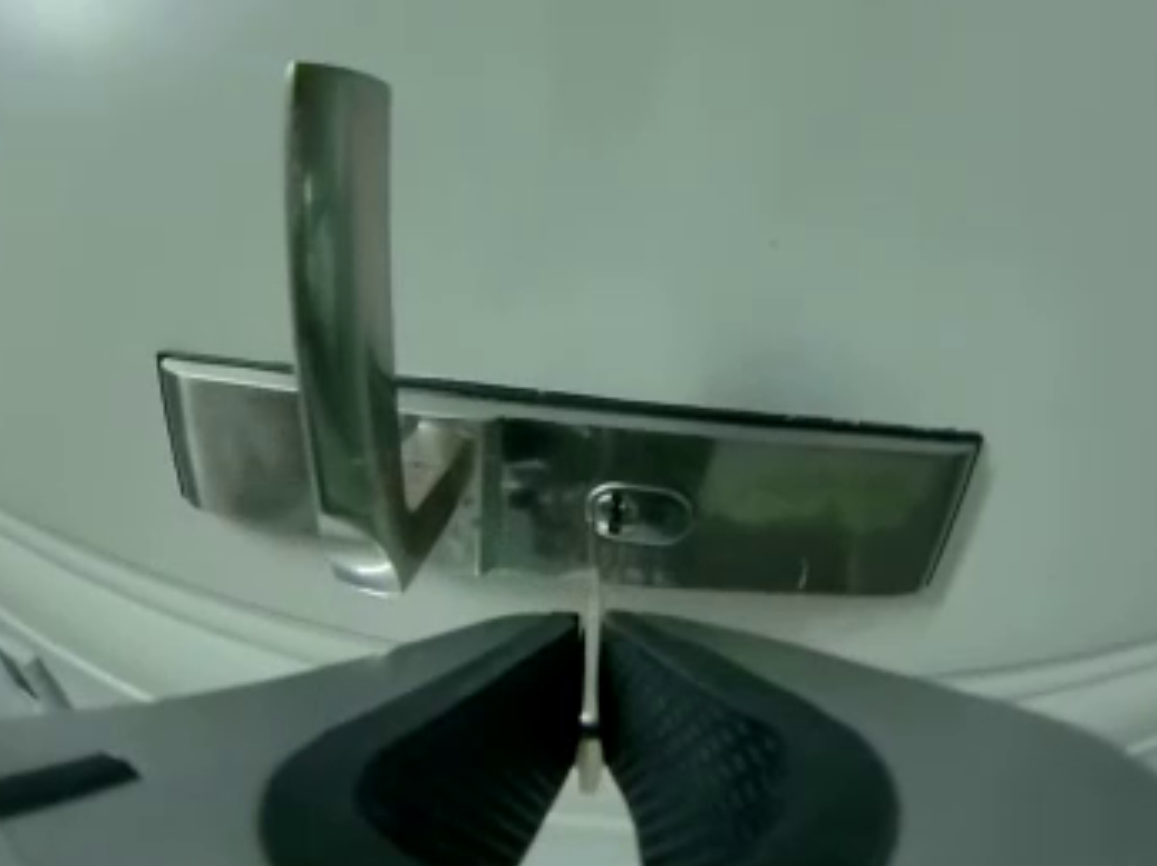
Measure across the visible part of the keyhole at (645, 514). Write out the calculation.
Physical size: about 3.5 cm
Edge pixels: (590, 514), (690, 514)
Size in the image = 690 - 590 = 100 px
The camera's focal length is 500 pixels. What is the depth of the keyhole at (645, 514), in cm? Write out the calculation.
Distance = focal length * physical size / size in the image = 500 * 3.5 / 100 = 17.5 cm
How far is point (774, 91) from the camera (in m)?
0.139
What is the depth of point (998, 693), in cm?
20.0
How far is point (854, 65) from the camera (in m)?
0.134
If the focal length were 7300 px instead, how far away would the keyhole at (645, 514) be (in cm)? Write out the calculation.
Distance = focal length * physical size / size in the image = 7300 * 3.5 / 100 = 255.5 cm
